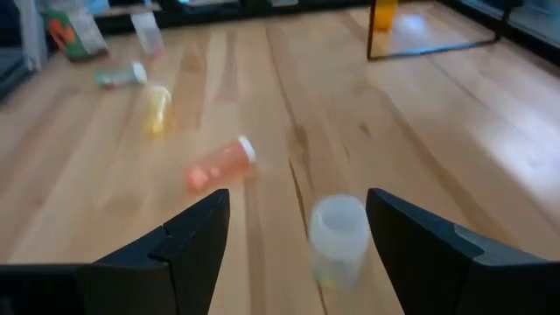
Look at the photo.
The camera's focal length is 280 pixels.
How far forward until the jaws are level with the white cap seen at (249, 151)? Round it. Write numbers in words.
fourteen centimetres
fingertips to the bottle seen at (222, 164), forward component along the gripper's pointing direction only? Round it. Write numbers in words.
fourteen centimetres
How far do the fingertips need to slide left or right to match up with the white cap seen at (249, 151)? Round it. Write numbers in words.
left four centimetres
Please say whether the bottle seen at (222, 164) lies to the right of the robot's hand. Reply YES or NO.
NO
